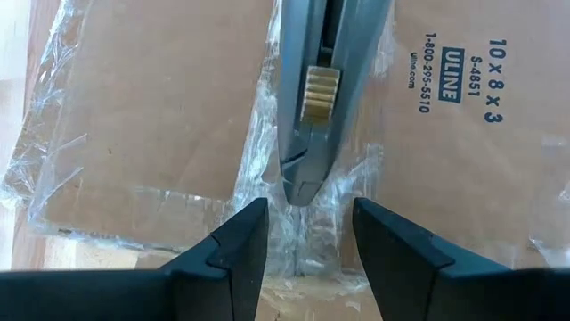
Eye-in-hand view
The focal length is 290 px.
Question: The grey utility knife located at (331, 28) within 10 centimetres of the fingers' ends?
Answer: Yes.

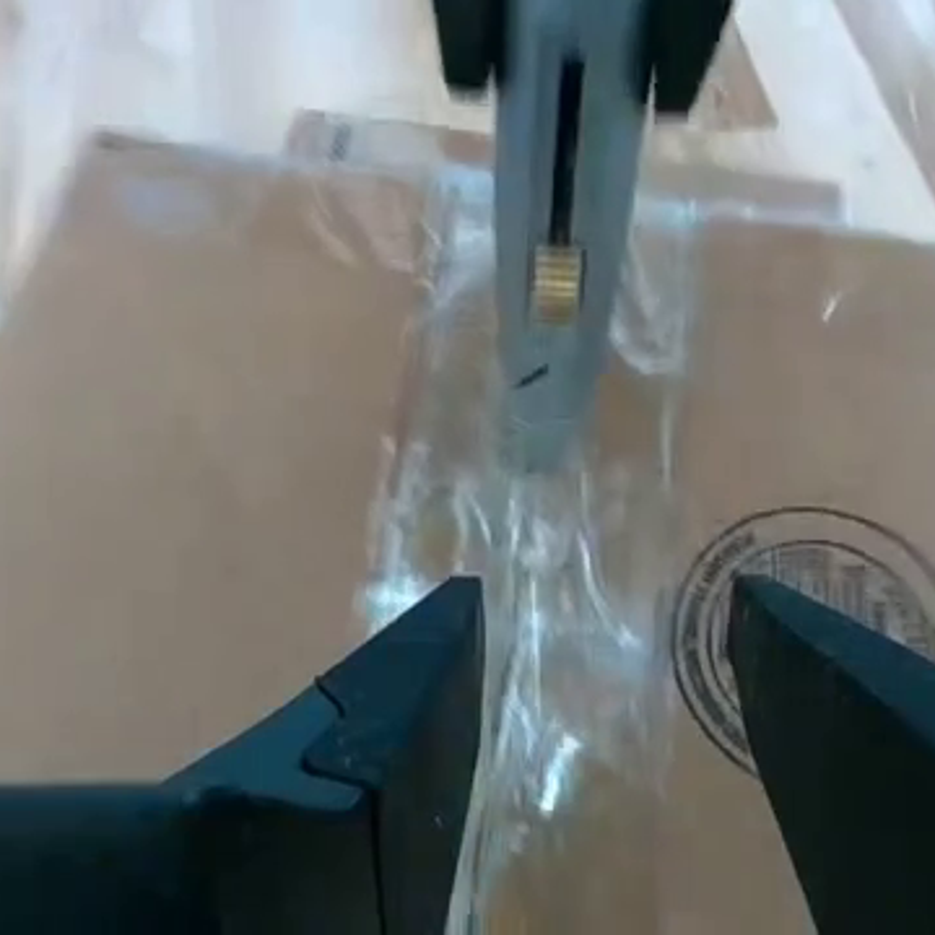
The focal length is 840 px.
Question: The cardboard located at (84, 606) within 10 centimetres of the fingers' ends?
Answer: No.

